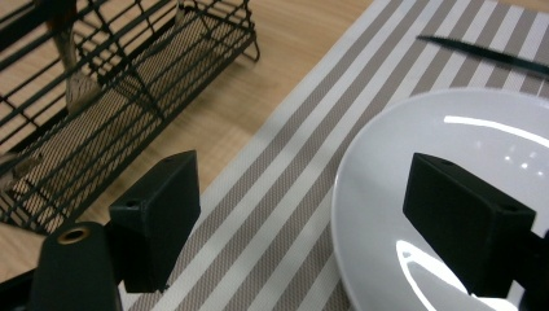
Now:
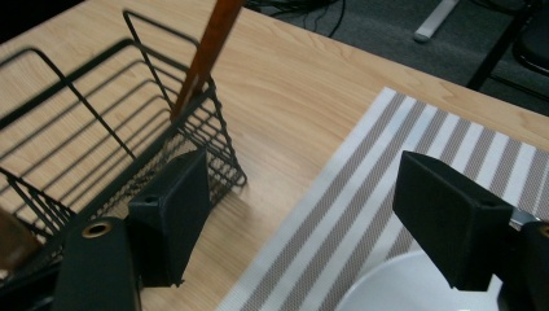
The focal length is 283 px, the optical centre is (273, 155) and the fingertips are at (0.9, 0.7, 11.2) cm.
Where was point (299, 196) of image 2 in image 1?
[312, 66]
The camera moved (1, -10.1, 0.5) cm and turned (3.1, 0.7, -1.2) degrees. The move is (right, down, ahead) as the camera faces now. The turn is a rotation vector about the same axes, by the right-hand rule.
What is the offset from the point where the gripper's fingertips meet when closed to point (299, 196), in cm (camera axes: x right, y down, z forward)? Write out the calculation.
Match in image 1: (312, 66)
Lens distortion: small
With the camera's turn undone = (312, 66) rotated by (-3.1, -0.7, 1.2) degrees = (310, 83)
Disparity in y = 83 - 196 = -113 px
Pixels from centre = 83 - 155 = -72 px
Depth = (focal length · move down - pixels from centre · move ahead) / disparity = (283 · (-10.1) - (-72) · 0.5) / (-113) = (-2858.3 - (-36)) / (-113) = -2822.3 / (-113) = 25.0 cm
Right of the camera = (x - centre x) · depth / focal length = (299 - 273) · 25.0 / 283 = 2.3 cm
Down from the camera = (y - centre y) · depth / focal length = (196 - 155) · 25.0 / 283 = 3.6 cm
From the fingertips = (right, down, depth) - fingertips = (2.3, 3.6, 25.0) - (0.9, 0.7, 11.2) = (1.4, 2.9, 13.8) cm
Between the fingers? no
